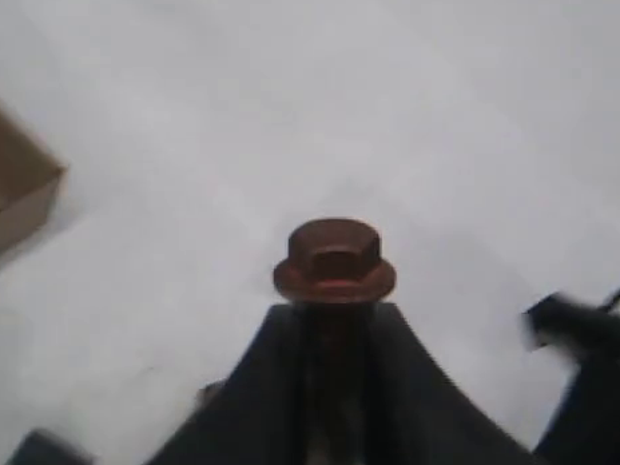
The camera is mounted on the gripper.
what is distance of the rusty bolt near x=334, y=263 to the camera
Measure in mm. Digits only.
99

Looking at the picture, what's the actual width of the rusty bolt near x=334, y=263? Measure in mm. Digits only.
16

